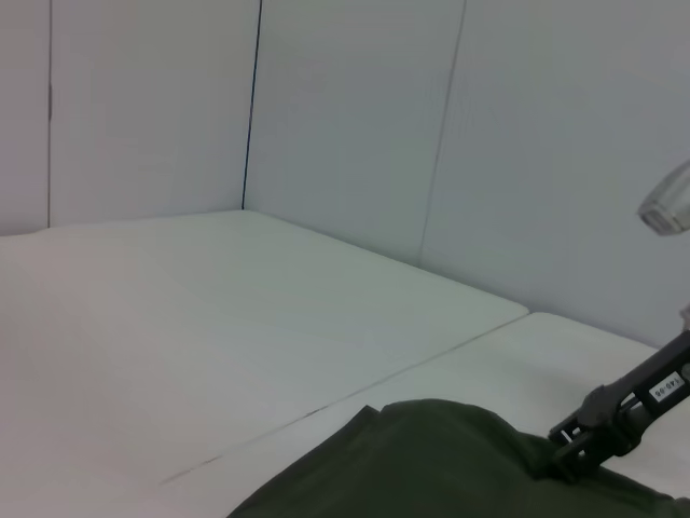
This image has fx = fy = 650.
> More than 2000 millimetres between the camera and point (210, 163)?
no
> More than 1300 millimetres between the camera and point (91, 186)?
no
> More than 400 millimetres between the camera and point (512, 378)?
yes
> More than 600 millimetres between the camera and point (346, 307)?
yes
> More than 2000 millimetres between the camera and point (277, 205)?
no
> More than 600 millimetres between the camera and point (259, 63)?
yes
